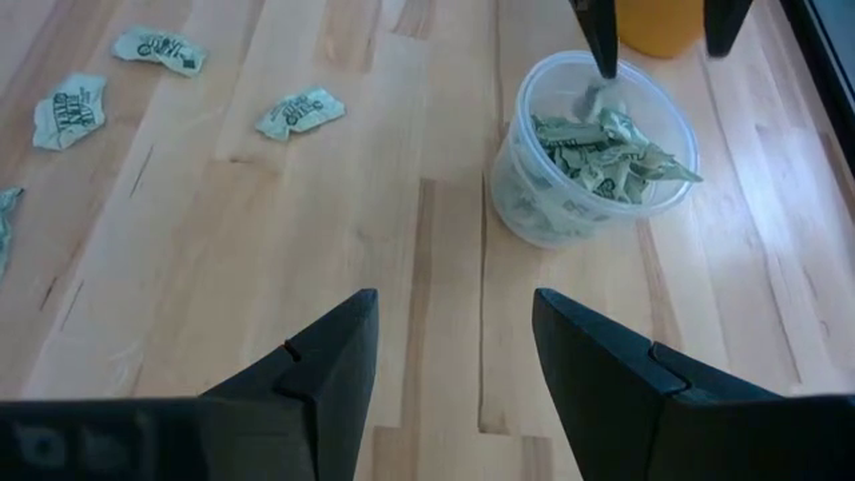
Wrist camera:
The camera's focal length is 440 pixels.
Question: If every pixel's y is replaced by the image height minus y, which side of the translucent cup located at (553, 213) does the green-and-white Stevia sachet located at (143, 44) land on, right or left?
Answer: left

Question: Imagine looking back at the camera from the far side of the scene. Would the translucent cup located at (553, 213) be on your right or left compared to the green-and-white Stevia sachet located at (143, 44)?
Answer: left

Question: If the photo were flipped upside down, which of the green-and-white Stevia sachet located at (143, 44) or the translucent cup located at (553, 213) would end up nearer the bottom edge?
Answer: the green-and-white Stevia sachet

